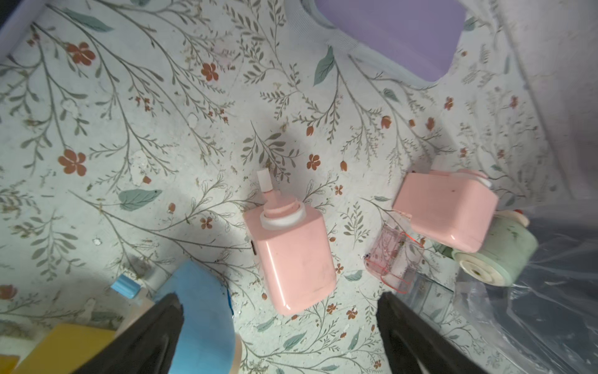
Query: Are my finger tips less than 12 centimetres off from the pink sharpener at pixel column 291, row 256?
Result: Yes
